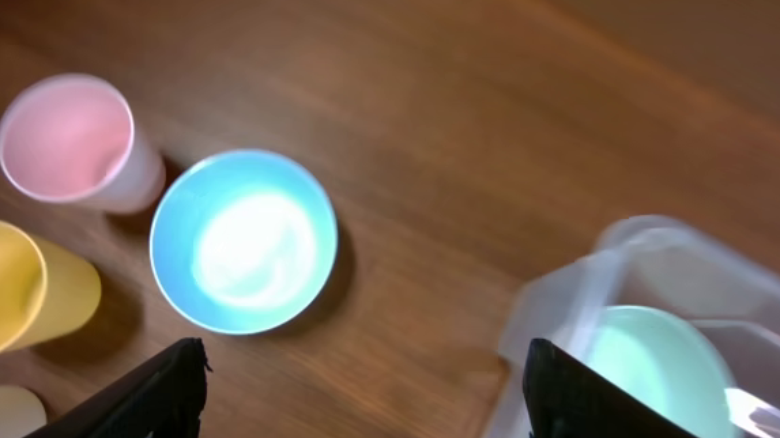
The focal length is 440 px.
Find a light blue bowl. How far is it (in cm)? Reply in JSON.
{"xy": [245, 223], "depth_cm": 33.5}
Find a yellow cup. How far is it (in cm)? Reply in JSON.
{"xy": [15, 286], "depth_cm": 30.5}
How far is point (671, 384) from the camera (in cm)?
29.4
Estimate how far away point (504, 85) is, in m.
0.386
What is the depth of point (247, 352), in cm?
31.6
